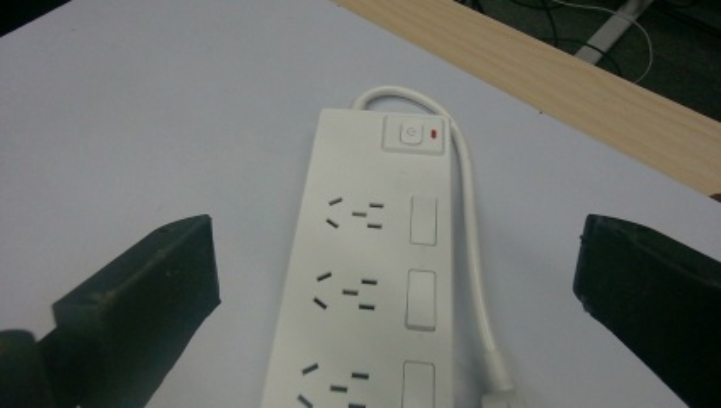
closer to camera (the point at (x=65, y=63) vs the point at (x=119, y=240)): the point at (x=119, y=240)
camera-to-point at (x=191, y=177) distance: 25.0 centimetres
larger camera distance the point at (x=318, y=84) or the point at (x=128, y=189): the point at (x=318, y=84)
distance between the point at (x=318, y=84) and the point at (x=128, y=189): 15.5 centimetres
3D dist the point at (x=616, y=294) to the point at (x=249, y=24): 34.2 centimetres
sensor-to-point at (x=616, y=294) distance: 7.9 centimetres
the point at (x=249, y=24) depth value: 32.7 centimetres
